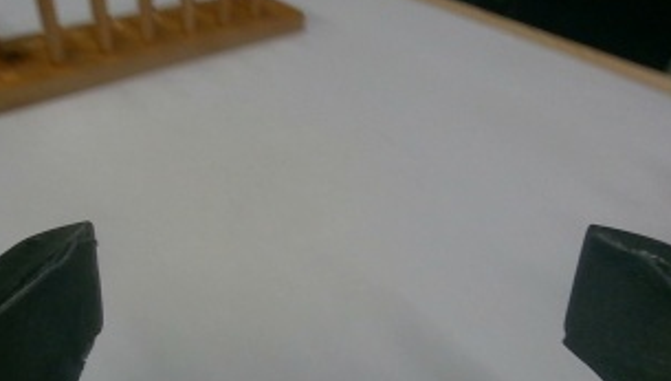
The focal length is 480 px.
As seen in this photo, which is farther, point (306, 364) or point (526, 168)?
point (526, 168)

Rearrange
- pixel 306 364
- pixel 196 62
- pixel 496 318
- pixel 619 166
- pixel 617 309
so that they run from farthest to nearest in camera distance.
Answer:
pixel 196 62 > pixel 619 166 > pixel 496 318 > pixel 306 364 > pixel 617 309

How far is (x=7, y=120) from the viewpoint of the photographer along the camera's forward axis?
9.79 inches

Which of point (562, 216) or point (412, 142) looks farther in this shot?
point (412, 142)

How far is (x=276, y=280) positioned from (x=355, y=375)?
0.161 ft

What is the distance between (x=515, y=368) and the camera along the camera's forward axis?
0.577 ft

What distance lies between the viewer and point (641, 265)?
7.5 centimetres

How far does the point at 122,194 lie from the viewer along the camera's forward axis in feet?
0.708

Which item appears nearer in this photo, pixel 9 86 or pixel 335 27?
pixel 9 86

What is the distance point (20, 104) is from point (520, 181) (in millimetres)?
282

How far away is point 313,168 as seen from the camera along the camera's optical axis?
253 millimetres

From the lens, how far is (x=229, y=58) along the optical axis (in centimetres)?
34.3

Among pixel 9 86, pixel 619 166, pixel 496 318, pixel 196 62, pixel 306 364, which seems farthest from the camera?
pixel 196 62

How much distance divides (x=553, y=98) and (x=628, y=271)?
309mm

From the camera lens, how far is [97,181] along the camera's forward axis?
0.724 feet

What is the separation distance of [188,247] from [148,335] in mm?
45

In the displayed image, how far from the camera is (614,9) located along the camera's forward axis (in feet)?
6.498

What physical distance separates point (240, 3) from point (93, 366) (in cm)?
31.4

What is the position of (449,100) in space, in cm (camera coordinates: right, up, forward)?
(7.5, 6.0, 33.5)

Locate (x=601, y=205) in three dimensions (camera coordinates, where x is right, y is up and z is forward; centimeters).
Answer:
(13.6, -0.8, 26.3)

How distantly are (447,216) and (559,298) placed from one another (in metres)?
0.059

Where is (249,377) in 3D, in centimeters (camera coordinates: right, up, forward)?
(-2.9, -6.3, 15.6)

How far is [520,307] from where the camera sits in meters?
0.199
